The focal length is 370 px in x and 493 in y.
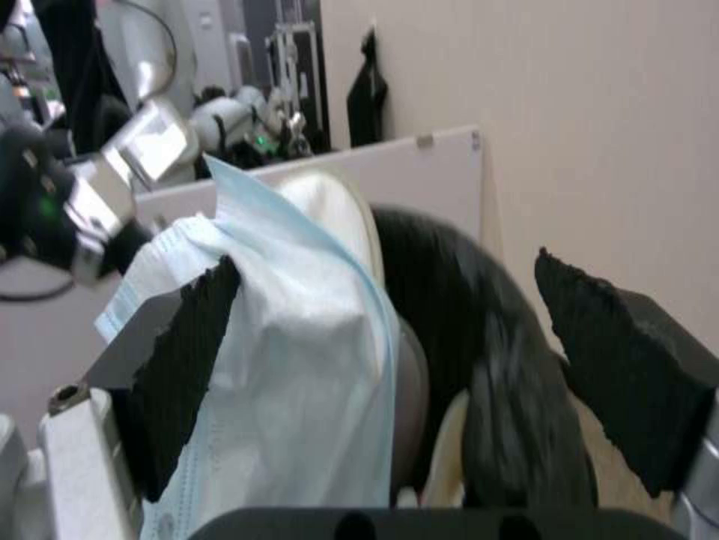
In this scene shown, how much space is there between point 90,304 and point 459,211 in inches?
31.91

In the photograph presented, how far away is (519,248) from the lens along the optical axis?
879mm

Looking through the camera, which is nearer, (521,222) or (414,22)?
(521,222)

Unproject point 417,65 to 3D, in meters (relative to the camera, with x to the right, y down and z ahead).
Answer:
(0.169, -0.463, 1.097)

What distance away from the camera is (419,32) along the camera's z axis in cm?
104.9

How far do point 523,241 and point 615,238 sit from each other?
0.702 feet

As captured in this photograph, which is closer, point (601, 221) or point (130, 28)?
point (601, 221)

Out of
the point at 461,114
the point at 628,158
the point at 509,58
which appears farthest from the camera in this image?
the point at 461,114

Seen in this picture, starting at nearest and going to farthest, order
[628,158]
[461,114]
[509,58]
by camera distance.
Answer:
[628,158]
[509,58]
[461,114]

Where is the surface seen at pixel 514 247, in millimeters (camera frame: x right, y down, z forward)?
(373, -44, 893)

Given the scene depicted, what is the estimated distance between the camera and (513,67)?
2.560 feet

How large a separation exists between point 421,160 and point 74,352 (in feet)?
2.476

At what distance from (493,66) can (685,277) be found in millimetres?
489

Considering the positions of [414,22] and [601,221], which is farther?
[414,22]

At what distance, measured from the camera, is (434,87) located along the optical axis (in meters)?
1.044

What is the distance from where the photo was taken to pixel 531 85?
0.749 m

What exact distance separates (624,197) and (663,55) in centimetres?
17.2

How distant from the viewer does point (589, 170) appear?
677mm

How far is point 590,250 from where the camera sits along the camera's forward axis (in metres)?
0.708

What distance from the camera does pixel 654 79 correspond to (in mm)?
551

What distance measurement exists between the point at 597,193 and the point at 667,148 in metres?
0.125

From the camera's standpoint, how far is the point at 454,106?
38.59 inches

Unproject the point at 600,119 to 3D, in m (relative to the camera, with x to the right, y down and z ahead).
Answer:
(0.419, -0.199, 0.637)
